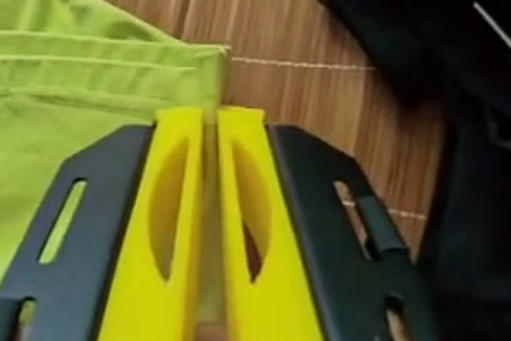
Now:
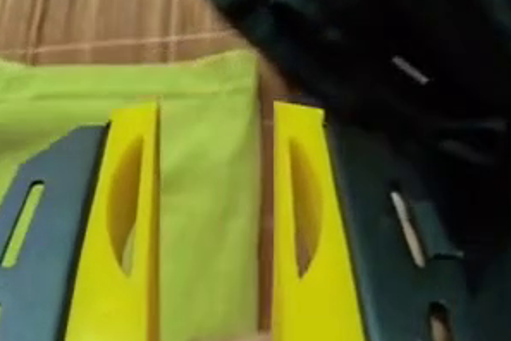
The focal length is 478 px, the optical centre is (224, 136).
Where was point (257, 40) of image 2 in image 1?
out of view
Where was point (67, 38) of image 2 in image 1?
out of view
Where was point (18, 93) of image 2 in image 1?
out of view
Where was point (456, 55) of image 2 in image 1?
out of view
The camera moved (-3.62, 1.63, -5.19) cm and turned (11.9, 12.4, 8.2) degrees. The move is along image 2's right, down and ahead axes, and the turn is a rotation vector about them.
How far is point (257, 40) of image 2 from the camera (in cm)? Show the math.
In image 1: out of view, so can't triangulate
Depth by eye ~ 25.9 cm
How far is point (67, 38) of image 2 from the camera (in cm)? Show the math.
In image 1: out of view, so can't triangulate
Depth by eye ~ 28.8 cm
